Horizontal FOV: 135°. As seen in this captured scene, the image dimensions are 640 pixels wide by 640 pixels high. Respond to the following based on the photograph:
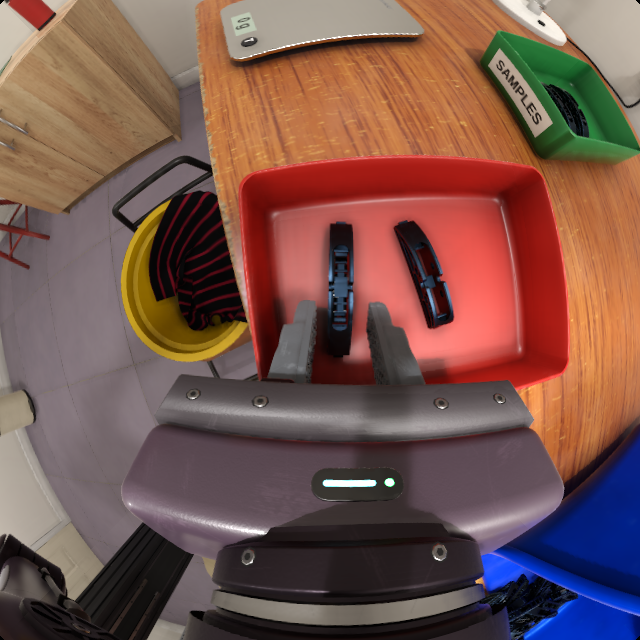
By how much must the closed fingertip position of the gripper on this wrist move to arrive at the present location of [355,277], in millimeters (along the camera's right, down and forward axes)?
(13, -28, 30)

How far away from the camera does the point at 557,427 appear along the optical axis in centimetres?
19.4

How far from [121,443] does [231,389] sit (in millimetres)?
1447

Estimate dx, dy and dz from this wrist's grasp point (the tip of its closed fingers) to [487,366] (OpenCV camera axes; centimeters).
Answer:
(12.2, 4.0, 2.5)

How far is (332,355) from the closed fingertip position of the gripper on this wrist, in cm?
4.4

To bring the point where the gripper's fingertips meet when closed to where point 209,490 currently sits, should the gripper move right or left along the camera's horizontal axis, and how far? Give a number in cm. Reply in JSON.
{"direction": "left", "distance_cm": 3.6}

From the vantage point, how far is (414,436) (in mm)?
60

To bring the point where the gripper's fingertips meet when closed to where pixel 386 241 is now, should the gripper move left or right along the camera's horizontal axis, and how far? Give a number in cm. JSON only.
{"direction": "right", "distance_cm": 3.6}

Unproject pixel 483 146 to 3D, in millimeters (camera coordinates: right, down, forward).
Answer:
(153, -162, 185)

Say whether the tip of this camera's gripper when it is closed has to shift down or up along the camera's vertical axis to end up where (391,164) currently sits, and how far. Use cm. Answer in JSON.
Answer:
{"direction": "up", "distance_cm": 9.0}

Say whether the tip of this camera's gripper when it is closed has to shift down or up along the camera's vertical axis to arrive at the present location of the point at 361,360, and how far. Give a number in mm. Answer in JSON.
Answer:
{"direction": "down", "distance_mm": 32}

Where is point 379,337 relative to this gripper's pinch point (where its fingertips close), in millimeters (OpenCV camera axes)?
(14, 11, -40)

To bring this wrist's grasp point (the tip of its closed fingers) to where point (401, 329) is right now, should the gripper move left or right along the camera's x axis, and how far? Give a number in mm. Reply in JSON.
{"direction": "right", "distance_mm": 27}

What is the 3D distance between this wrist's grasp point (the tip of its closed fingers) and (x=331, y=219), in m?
0.08

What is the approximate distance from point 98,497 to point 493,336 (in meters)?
2.07

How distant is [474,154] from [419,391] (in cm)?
23.3

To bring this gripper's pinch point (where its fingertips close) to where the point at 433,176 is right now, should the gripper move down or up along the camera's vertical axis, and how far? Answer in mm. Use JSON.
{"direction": "up", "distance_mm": 95}

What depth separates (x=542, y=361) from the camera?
0.16 m

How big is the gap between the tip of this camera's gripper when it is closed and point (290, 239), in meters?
0.07

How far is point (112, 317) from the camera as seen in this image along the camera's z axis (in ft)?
3.13
